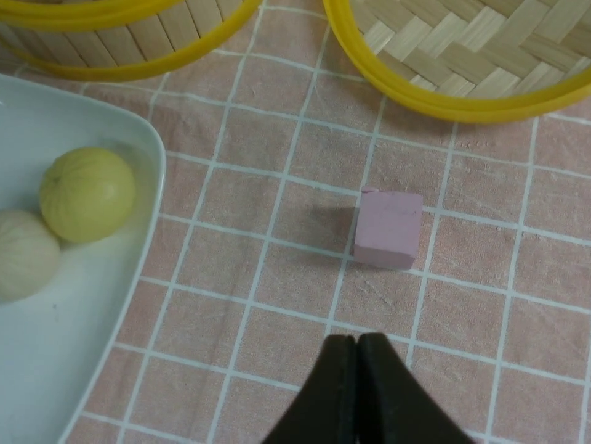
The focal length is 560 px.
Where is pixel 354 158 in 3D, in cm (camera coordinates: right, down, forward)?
(3.8, -4.1, 35.7)

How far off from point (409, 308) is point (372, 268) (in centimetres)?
3.2

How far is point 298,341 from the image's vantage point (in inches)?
12.79

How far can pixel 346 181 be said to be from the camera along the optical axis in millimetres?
353

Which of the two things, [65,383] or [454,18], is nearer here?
[65,383]

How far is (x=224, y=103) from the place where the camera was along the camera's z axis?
1.244ft

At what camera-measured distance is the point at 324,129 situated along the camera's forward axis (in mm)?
365

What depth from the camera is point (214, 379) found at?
0.322 metres

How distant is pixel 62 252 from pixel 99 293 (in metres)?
0.036

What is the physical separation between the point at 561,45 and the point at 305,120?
164 mm

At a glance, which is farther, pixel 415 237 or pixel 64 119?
pixel 64 119

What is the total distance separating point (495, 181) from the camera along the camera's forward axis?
341 mm

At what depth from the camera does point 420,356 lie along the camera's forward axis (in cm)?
31.4

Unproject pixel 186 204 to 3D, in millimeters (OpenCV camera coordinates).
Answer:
(-69, -11, 361)

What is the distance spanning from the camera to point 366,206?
0.309 m

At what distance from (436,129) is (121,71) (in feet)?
0.694

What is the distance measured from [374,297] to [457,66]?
0.158 m

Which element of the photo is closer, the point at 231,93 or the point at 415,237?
the point at 415,237

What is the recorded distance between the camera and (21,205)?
0.358m

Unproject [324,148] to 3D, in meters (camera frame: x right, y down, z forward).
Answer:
(0.019, -0.047, 0.361)

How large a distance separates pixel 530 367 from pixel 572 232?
8.5 cm
